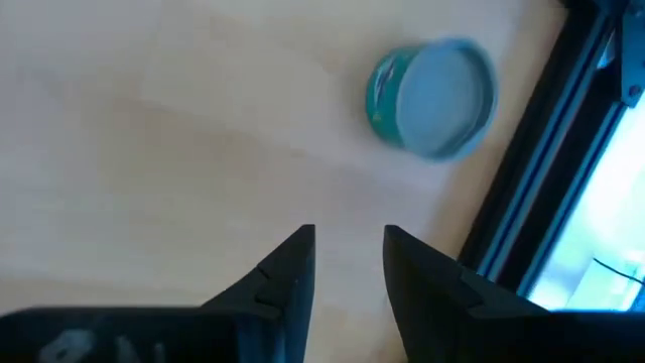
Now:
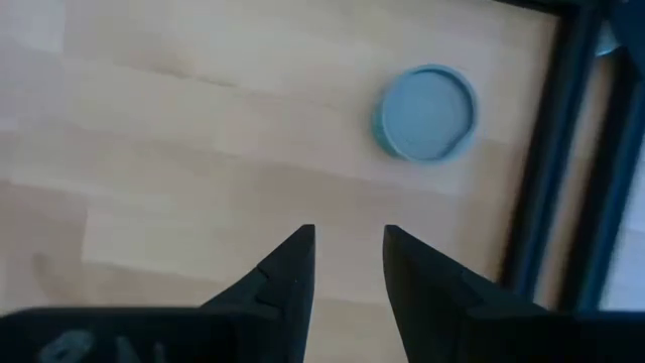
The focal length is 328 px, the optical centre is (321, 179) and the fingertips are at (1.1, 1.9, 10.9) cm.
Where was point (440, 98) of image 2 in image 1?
[458, 82]
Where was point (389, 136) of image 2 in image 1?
[399, 124]
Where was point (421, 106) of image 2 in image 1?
[438, 89]
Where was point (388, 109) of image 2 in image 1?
[403, 88]
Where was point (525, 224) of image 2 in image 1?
[490, 230]
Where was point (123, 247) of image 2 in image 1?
out of view
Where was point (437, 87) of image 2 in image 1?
[458, 68]
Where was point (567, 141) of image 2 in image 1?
[549, 150]
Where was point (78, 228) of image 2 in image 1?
out of view
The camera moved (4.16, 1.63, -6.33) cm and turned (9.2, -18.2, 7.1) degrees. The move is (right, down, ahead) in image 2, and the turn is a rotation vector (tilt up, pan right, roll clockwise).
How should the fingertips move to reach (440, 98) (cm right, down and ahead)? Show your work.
Same point in image 1: (458, 82)
Lens distortion: small
Without the rotation = (458, 82) rotated by (-9.2, 18.2, -7.1) degrees = (581, 98)
Shift in x = 581 - 440 = 141 px
Pixels from centre = 581 - 321 = 260 px
Depth = (focal length * move right - pixels from centre * move ahead) / shift = (328 * 4.16 - 260 * (-6.33)) / 141 = (1364.48 - (-1645.8)) / 141 = 3010.28 / 141 = 21.3 cm
Right of the camera = (x - centre x) * depth / focal length = (440 - 321) * 21.3 / 328 = 7.7 cm
Down from the camera = (y - centre y) * depth / focal length = (98 - 179) * 21.3 / 328 = -5.3 cm
Offset = (right, down, depth) - fingertips = (7.7, -5.3, 21.3) - (1.1, 1.9, 10.9) = (6.6, -7.2, 10.4) cm
Between the fingers? no
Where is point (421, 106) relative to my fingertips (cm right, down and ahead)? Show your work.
Same point in image 1: (438, 89)
Lens distortion: small
Without the rotation = (438, 89) rotated by (-9.2, 18.2, -7.1) degrees = (556, 110)
Shift in x = 556 - 421 = 135 px
Pixels from centre = 556 - 321 = 235 px
Depth = (focal length * move right - pixels from centre * move ahead) / shift = (328 * 4.16 - 235 * (-6.33)) / 135 = (1364.48 - (-1487.55)) / 135 = 2852.03 / 135 = 21.1 cm
Right of the camera = (x - centre x) * depth / focal length = (421 - 321) * 21.1 / 328 = 6.4 cm
Down from the camera = (y - centre y) * depth / focal length = (106 - 179) * 21.1 / 328 = -4.7 cm
Offset = (right, down, depth) - fingertips = (6.4, -4.7, 21.1) - (1.1, 1.9, 10.9) = (5.3, -6.6, 10.2) cm
Between the fingers? no
